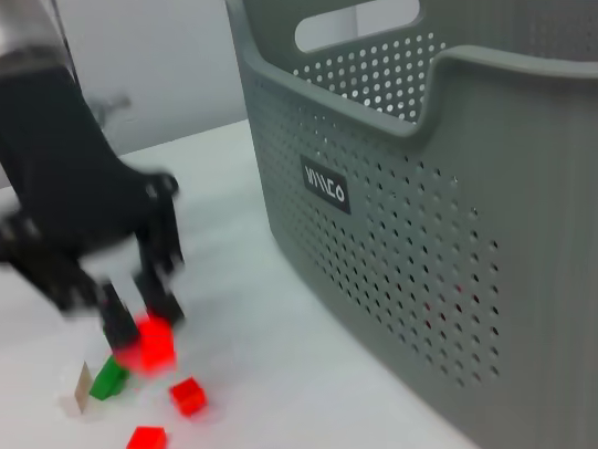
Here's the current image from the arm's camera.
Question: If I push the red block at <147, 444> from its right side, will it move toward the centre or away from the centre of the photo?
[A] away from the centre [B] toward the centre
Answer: [A]

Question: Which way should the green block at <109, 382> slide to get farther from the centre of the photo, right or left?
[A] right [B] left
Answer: [B]

